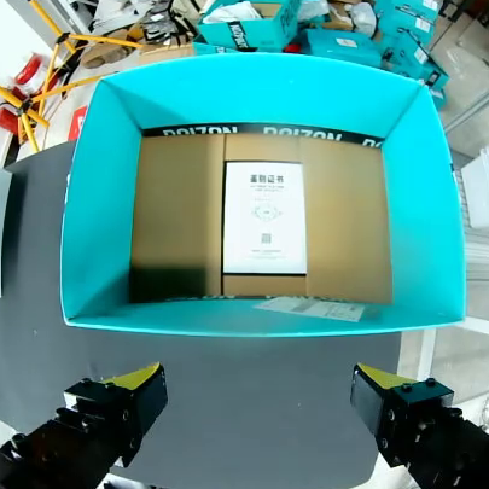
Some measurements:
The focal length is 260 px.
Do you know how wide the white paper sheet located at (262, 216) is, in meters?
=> 0.113 meters, roughly.
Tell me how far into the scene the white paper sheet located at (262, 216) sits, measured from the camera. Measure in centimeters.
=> I'd estimate 34.7 centimeters.
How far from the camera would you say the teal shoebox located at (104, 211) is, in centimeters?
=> Roughly 26.0 centimeters from the viewpoint.
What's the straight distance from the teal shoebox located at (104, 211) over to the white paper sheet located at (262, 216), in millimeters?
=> 211 millimeters
